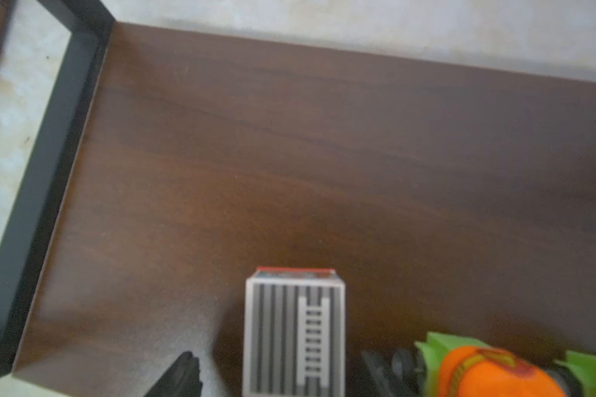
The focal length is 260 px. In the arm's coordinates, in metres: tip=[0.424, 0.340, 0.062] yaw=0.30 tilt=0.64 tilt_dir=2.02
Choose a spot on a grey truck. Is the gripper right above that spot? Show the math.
Grey truck: at (293, 338)
Going straight down, the gripper lands at: (294, 352)
Gap right in the picture ≈ 0.002 m
Gap up in the picture ≈ 0.012 m
Picture right, in the arm's axes = (cos(yaw), sin(yaw)) = (cos(0.30), sin(0.30)) = (0.955, 0.296)
Picture up, in the arm's axes = (-sin(yaw), cos(yaw)) = (-0.296, 0.955)
Move = gap right * picture right + gap up * picture up = 0.002 * (0.955, 0.296) + 0.012 * (-0.296, 0.955) = (-0.002, 0.012) m
New position = tip + move = (0.424, 0.340) + (-0.002, 0.012) = (0.422, 0.352) m
Distance to move = sqrt((-0.002)^2 + 0.012^2) = 0.012 m
Lined up (within 0.02 m)? 0.012 < 0.02, so yes
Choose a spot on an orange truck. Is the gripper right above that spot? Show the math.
Orange truck: at (498, 383)
Going straight down, the gripper lands at: (294, 352)
Gap right in the picture ≈ 0.052 m
Gap up in the picture ≈ 0.004 m
Picture right, in the arm's axes = (cos(yaw), sin(yaw)) = (cos(0.30), sin(0.30)) = (0.955, 0.296)
Picture up, in the arm's axes = (-sin(yaw), cos(yaw)) = (-0.296, 0.955)
Move = gap right * picture right + gap up * picture up = 0.052 * (0.955, 0.296) + 0.004 * (-0.296, 0.955) = (0.048, 0.019) m
New position = tip + move = (0.424, 0.340) + (0.048, 0.019) = (0.472, 0.359) m
Distance to move = sqrt(0.048^2 + 0.019^2) = 0.052 m
Lined up (within 0.02 m)? 0.052 >= 0.02, so no
